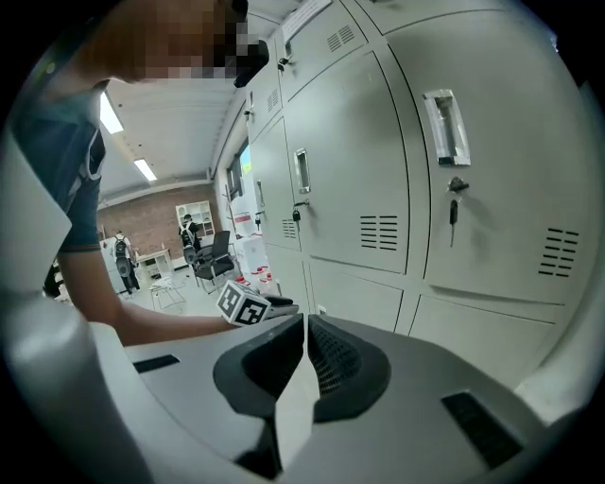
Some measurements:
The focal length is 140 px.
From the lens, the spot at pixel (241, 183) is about 299.6 centimetres away.
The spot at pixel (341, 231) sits 29.8 centimetres from the camera.
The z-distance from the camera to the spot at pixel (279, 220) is 50.8 centimetres.
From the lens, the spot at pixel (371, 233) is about 24.6 centimetres away.
